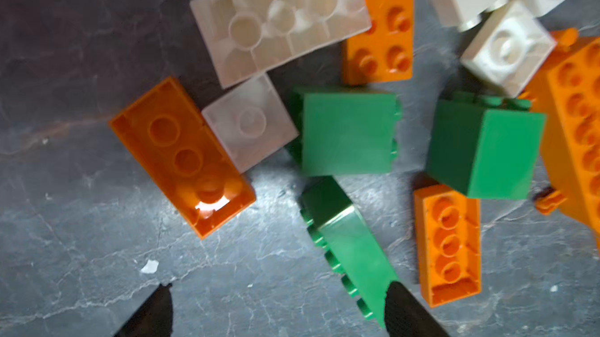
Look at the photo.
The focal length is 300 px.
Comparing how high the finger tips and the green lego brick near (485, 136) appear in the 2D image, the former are lower.
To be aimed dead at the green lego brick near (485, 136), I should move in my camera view up.
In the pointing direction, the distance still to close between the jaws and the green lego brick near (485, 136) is 52 mm.
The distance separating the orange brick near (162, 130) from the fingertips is 78 mm.
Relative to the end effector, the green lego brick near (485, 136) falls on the right.
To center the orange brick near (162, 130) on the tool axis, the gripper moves 50 mm to the left and 30 mm up.
